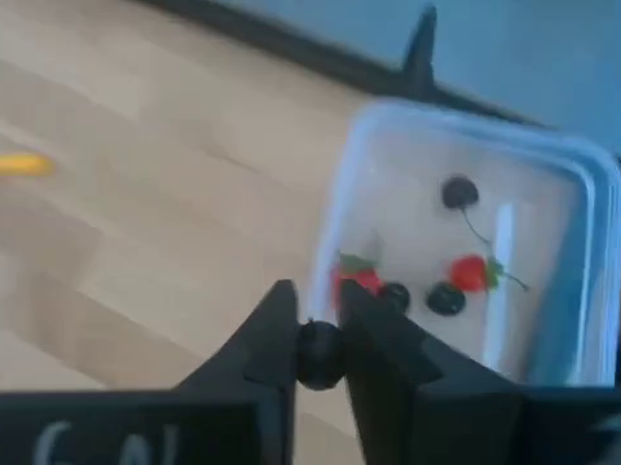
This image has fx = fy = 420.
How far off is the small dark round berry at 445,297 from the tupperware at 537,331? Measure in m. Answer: 0.070 metres.
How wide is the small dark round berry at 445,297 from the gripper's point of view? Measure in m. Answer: 0.025 metres.
